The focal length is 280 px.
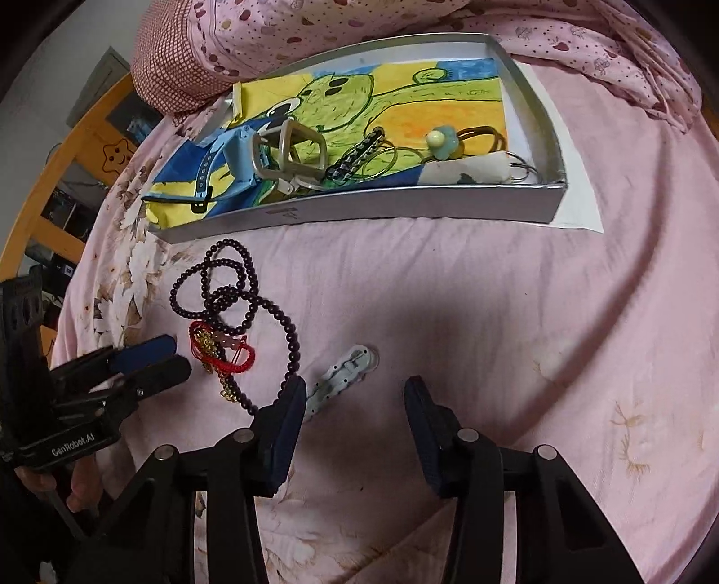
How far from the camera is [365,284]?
15.0cm

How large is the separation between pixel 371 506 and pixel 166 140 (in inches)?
24.98

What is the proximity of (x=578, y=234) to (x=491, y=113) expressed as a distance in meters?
0.122

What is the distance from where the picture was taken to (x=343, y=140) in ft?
0.642

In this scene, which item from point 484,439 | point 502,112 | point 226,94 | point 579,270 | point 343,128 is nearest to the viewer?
point 484,439

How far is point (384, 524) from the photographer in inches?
4.11

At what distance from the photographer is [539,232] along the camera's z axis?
0.124 metres

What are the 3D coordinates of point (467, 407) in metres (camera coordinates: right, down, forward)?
(0.051, 0.043, 0.114)

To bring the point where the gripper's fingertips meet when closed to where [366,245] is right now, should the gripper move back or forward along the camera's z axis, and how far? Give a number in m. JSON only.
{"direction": "forward", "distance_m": 0.028}

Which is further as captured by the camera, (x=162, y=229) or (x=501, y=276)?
(x=162, y=229)

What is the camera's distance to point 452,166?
4.10 inches

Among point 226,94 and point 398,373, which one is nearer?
point 398,373

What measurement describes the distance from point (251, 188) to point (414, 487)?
9.85 inches

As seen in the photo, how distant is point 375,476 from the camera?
0.117 meters

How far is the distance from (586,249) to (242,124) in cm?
38.1

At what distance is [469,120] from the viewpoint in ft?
0.529

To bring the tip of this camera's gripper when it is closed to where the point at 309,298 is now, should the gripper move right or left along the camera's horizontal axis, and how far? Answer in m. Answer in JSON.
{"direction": "left", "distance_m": 0.028}

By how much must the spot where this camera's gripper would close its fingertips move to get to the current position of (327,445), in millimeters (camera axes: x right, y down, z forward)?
(-15, 32, 2)

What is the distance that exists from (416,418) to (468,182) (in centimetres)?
10.5

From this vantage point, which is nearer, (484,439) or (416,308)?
(484,439)

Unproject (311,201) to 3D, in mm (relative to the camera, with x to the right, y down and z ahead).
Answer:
(-25, -63, 147)

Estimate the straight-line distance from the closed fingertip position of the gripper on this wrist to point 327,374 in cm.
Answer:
1.9

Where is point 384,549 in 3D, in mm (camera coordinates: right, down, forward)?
(14, 116, 97)

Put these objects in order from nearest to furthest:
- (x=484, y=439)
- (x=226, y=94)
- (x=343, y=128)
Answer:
(x=484, y=439) → (x=343, y=128) → (x=226, y=94)

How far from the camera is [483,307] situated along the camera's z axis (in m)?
0.125

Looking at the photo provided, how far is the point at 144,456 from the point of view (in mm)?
163

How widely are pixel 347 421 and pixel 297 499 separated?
0.180ft
